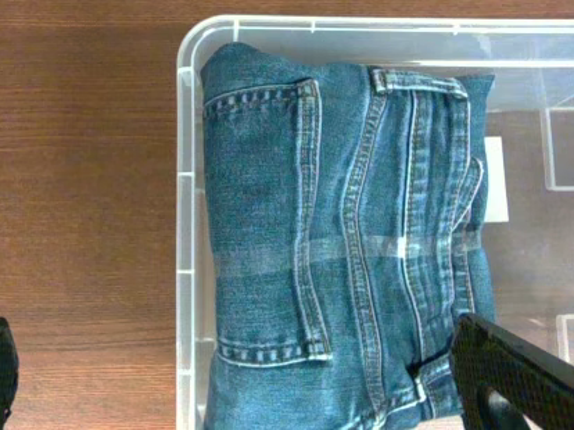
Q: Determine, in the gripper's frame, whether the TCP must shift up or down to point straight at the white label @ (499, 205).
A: Down.
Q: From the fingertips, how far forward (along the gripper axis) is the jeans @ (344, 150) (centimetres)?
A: 16.9 centimetres.
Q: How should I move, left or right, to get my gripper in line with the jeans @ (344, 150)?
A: Right.
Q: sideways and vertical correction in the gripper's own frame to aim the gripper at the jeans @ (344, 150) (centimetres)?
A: 6.1 centimetres to the right, then 2.5 centimetres down.
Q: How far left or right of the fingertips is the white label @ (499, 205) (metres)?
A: 0.222 metres to the right.
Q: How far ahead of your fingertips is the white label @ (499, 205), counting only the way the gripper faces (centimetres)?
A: 26.2 centimetres.
